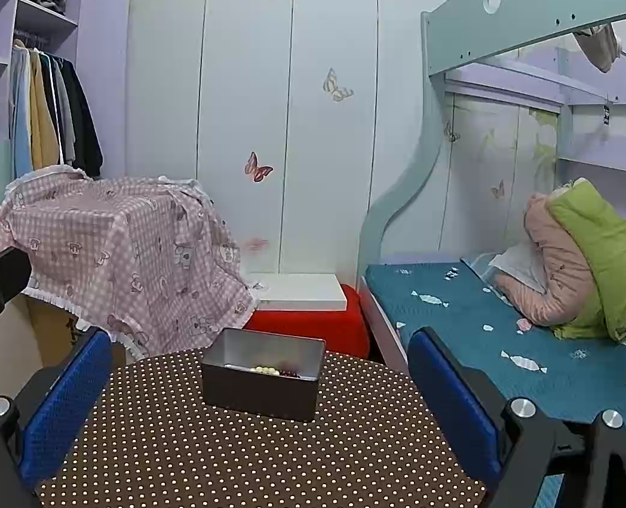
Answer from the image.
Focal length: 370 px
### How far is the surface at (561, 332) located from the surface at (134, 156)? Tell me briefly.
Close to 194.4 cm.

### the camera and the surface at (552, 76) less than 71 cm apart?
Nope

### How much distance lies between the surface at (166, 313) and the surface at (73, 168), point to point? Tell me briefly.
I get 72.8 cm.

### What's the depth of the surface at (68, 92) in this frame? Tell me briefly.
Around 114.8 cm.

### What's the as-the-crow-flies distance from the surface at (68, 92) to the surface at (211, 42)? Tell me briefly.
Approximately 66.9 cm.

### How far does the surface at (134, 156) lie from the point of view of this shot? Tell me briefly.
That's 151.1 cm.

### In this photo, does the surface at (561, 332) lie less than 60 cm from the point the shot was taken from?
Nope

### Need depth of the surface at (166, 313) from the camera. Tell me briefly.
Around 113.8 cm.

